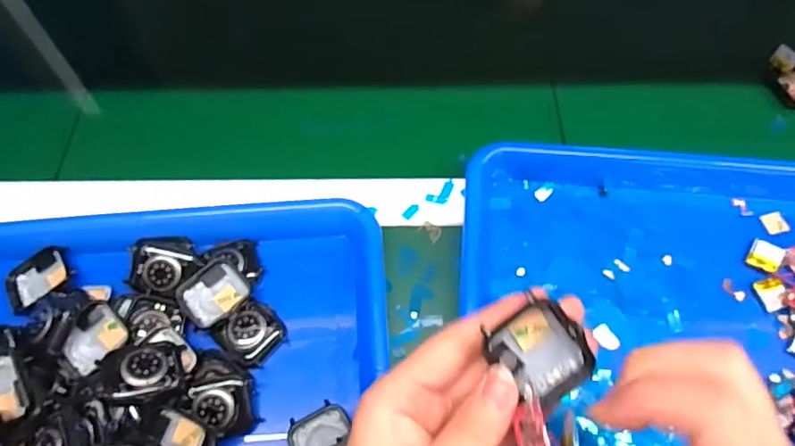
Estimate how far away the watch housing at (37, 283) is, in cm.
38.7
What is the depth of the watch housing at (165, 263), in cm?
37.6
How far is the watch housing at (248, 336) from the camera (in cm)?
36.3
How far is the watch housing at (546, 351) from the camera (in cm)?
23.2
